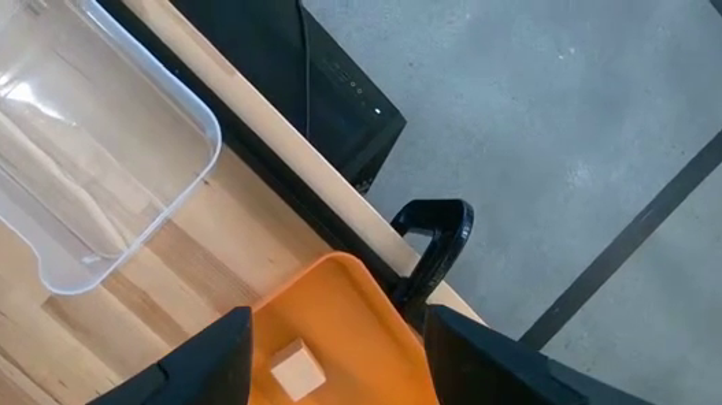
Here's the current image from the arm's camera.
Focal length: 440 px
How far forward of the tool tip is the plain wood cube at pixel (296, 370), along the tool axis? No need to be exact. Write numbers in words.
Nineteen centimetres
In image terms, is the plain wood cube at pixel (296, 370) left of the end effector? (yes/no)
Yes
